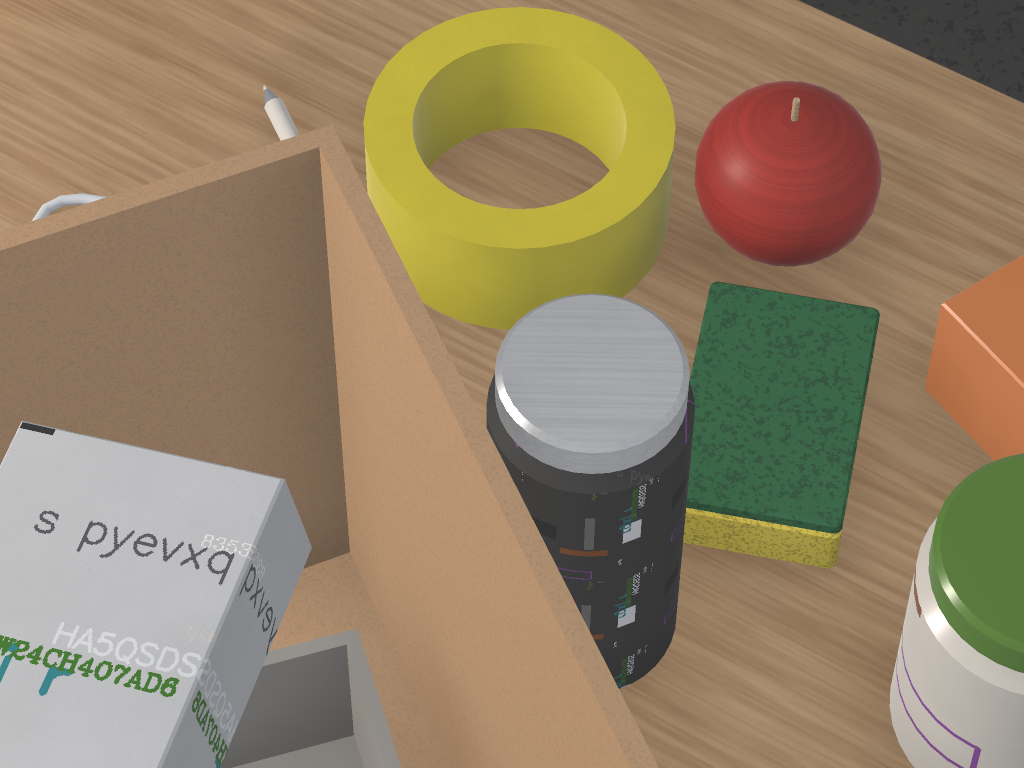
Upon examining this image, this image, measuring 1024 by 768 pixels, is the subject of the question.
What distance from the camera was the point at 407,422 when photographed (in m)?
0.90

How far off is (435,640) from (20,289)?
17.8 cm

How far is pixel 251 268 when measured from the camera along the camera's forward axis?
916 mm

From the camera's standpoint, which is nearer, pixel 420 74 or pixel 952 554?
pixel 952 554

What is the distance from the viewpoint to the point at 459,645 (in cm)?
93.2

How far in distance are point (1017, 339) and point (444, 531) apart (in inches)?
9.93

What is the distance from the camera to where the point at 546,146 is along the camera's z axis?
3.832 feet

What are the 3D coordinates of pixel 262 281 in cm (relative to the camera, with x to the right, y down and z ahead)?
(-7.3, -3.0, 92.4)

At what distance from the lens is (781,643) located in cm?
104.7

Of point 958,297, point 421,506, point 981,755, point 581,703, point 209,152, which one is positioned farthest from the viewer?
point 209,152

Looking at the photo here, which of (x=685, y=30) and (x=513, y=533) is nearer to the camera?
(x=513, y=533)

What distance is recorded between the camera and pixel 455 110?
1152 mm

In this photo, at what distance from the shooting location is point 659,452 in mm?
933

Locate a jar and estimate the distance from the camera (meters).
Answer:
(602, 461), 0.919 meters

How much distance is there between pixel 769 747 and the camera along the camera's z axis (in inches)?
40.33

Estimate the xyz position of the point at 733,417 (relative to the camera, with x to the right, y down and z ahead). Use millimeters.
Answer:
(75, 11, 1064)

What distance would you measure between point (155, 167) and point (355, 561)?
191mm

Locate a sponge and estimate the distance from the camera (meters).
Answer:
(776, 422), 1.062 meters

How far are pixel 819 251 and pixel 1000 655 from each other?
0.22m
